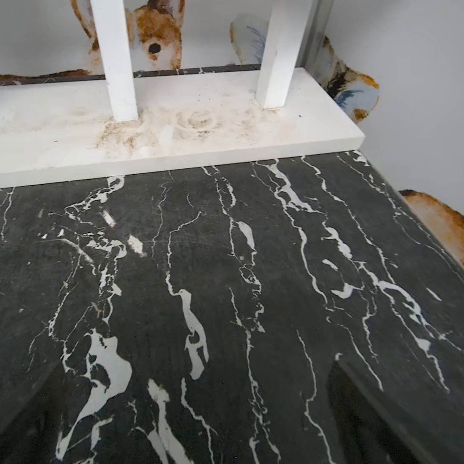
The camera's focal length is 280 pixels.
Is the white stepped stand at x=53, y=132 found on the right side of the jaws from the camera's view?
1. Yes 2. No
2.
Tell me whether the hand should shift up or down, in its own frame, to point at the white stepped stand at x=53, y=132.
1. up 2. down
1.
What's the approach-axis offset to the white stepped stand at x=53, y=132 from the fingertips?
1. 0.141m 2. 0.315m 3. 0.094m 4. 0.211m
4.
